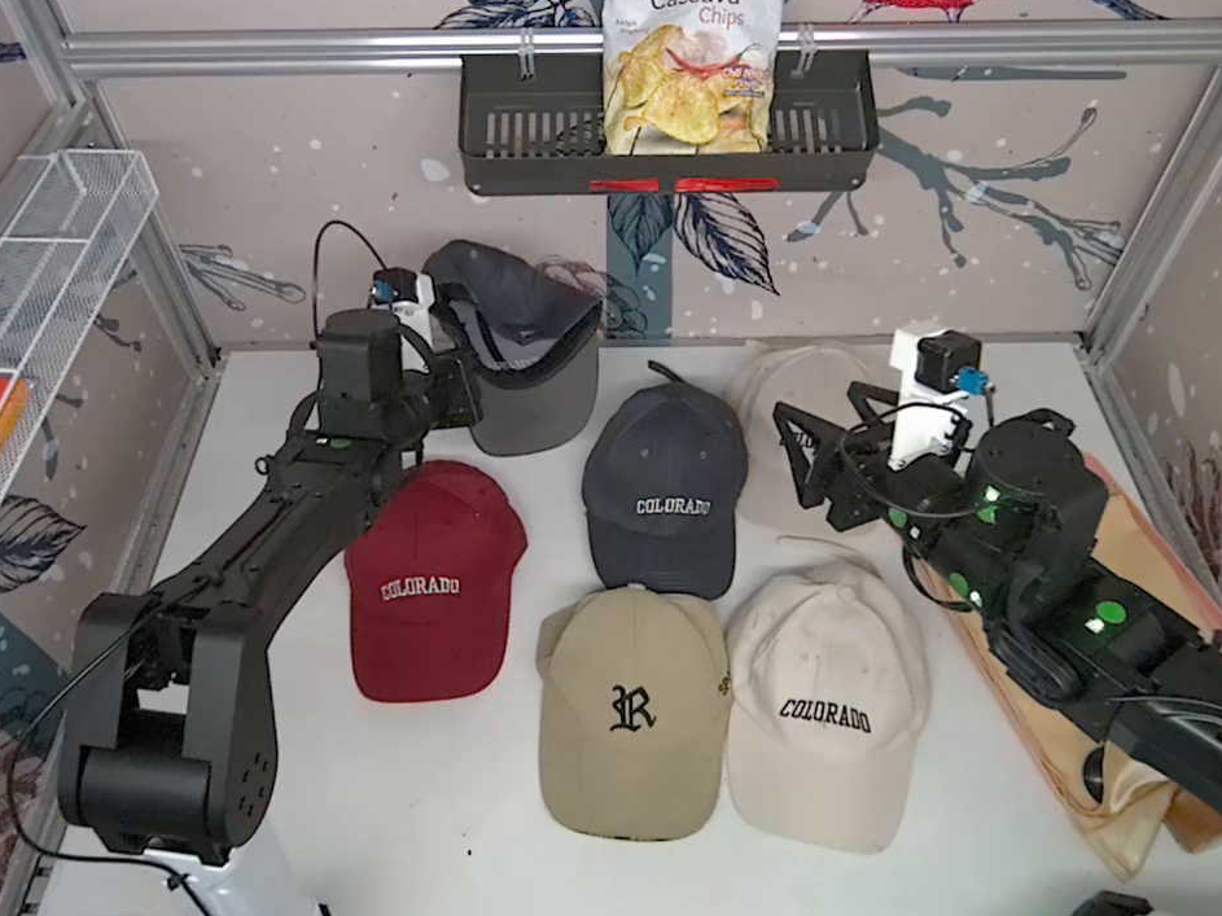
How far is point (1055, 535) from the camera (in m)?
0.514
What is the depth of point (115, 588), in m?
1.072
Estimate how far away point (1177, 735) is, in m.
0.491
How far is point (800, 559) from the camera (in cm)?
103.0
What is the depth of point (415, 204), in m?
1.125
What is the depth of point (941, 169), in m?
1.123
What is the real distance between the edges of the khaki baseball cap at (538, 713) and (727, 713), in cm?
17.8
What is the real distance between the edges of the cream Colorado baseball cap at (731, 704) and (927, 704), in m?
0.179
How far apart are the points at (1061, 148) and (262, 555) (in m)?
0.999
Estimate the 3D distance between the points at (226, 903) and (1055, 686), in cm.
49.0
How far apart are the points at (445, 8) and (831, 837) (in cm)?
87.3
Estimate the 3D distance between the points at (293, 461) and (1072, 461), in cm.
50.4
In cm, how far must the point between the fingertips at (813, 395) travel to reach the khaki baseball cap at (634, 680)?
32.0
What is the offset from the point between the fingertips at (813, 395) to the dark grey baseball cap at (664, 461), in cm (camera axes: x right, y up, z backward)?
-9.7, -6.1, -25.0
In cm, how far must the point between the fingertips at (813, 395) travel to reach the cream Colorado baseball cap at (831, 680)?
30.5
